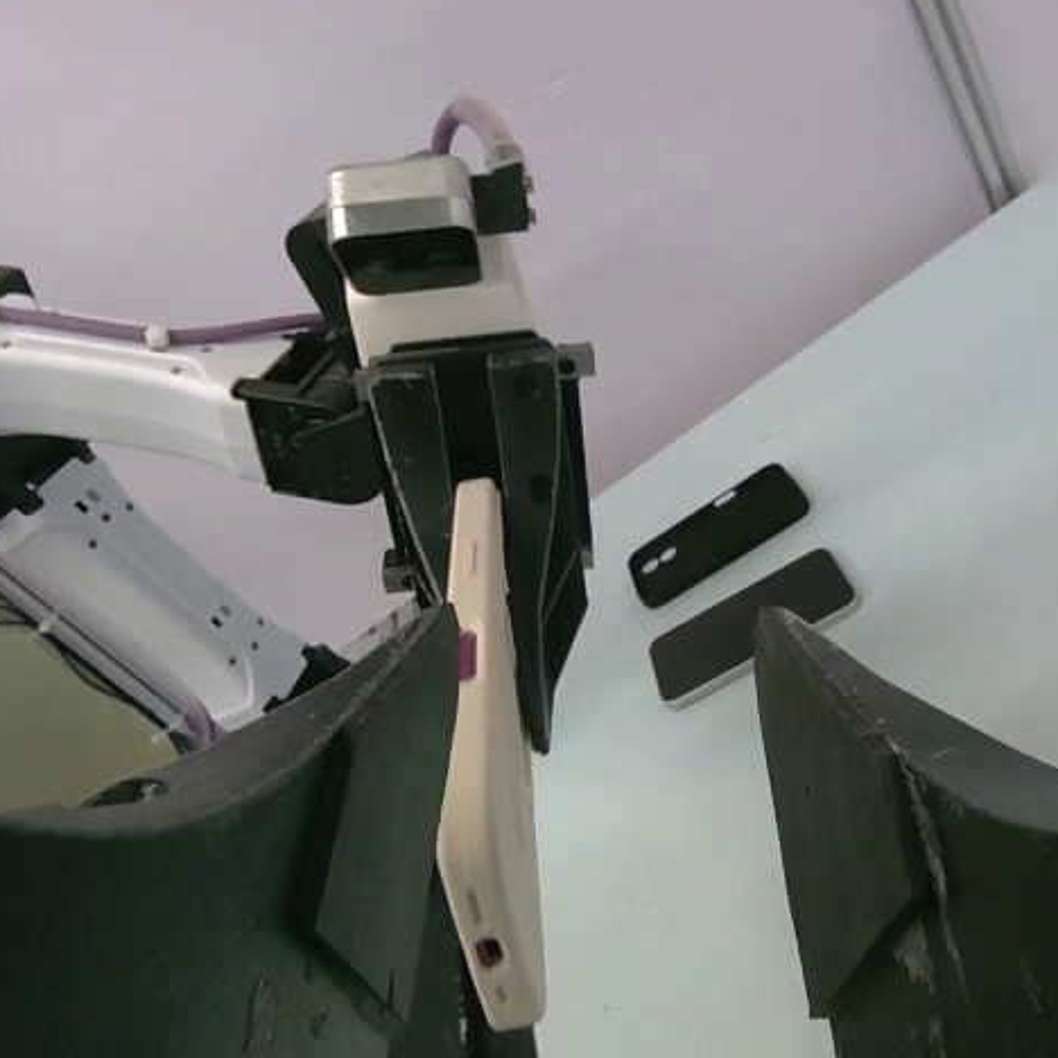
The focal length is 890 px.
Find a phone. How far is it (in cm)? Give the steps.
Location: (706, 652)
Edge pixels: (657, 680), (843, 574)
Apparent size = √((843 − 657)² + (680 − 574)²) = 214 px
True size ≈ 14.5 cm
Depth = focal length × true size / apparent size = 890 × 14.5 / 214 = 60.3 cm
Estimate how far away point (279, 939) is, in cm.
7.0
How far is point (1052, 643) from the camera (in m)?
0.463
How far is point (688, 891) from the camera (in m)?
0.475
